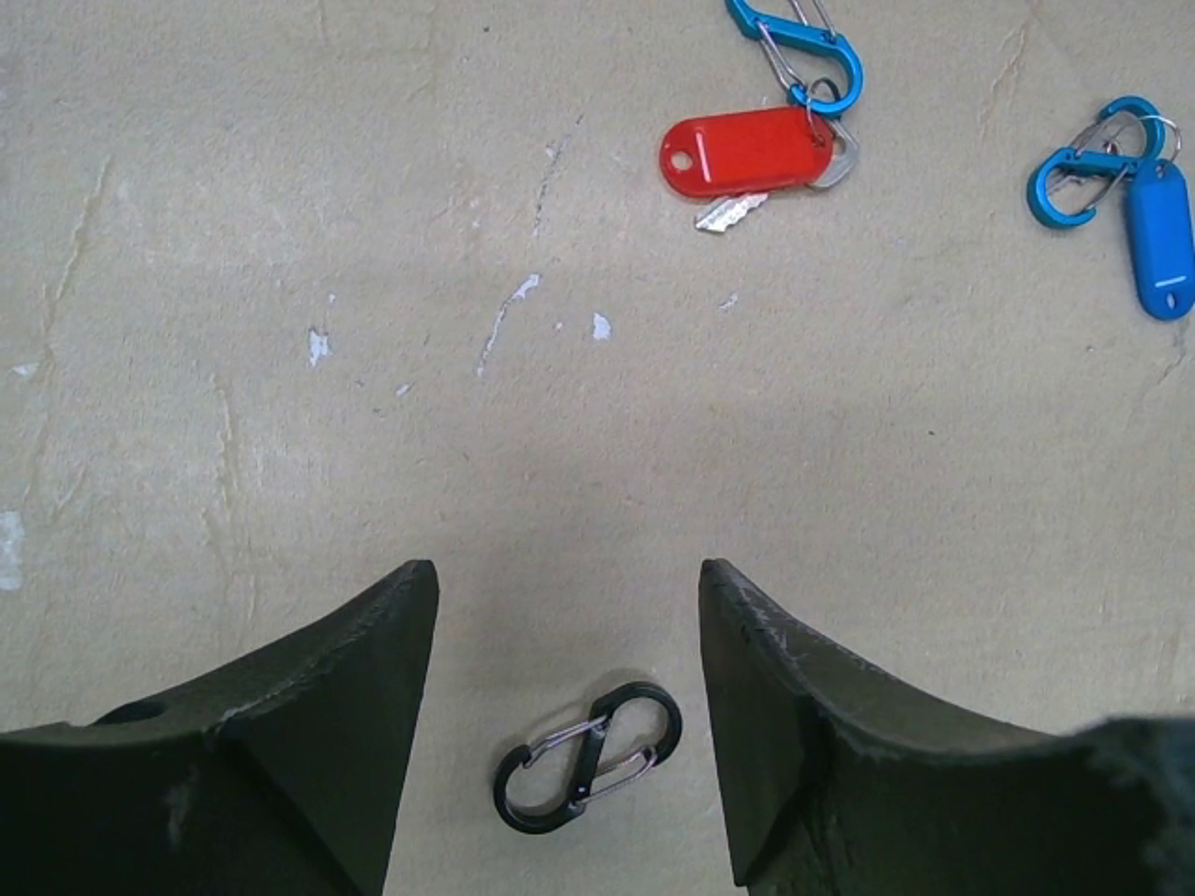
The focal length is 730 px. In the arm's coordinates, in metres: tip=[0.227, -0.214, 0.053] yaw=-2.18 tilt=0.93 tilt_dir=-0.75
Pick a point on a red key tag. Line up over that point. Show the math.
Red key tag: at (747, 154)
Where the gripper would land: (544, 564)
Gap right in the image ≈ 0.053 m
Gap up in the image ≈ 0.111 m
Image right, in the arm's axes = (cos(yaw), sin(yaw)) = (cos(-2.18), sin(-2.18)) = (-0.572, -0.820)
Image up, in the arm's axes = (-sin(yaw), cos(yaw)) = (0.820, -0.572)
Move = gap right × image right + gap up × image up = 0.053 × (-0.572, -0.820) + 0.111 × (0.820, -0.572) = (0.061, -0.107) m
Target = tip + move = (0.227, -0.214) + (0.061, -0.107) = (0.288, -0.321) m
Length of the move = √(0.061² + (-0.107)²) = 0.123 m
Lined up to begin with (within 0.02 m)? 0.123 ≥ 0.02, so no
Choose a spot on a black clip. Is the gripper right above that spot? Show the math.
Black clip: at (587, 755)
Where the gripper would land: (544, 564)
Gap right in the image ≈ 0.011 m
Gap up in the image ≈ -0.047 m
Image right, in the arm's axes = (cos(yaw), sin(yaw)) = (cos(-2.18), sin(-2.18)) = (-0.572, -0.820)
Image up, in the arm's axes = (-sin(yaw), cos(yaw)) = (0.820, -0.572)
Move = gap right × image right + gap up × image up = 0.011 × (-0.572, -0.820) + (-0.047) × (0.820, -0.572) = (-0.045, 0.018) m
Target = tip + move = (0.227, -0.214) + (-0.045, 0.018) = (0.182, -0.196) m
Length of the move = √((-0.045)² + 0.018²) = 0.048 m
Lined up (within 0.02 m)? 0.048 ≥ 0.02, so no
